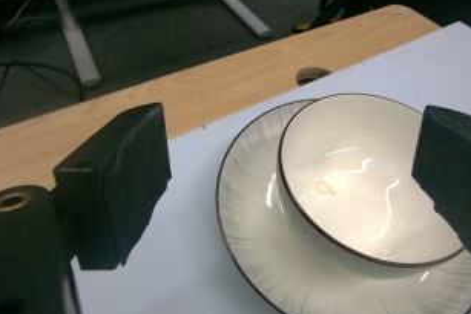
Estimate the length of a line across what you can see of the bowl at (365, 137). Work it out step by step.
Actual size ~ 11.3 cm
Edge pixels: (332, 97), (389, 278)
Size in the image = sqrt((389 - 332)**2 + (278 - 97)**2) = 190 px
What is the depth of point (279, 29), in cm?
160.5
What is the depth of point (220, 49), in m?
1.468
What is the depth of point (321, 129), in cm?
22.1
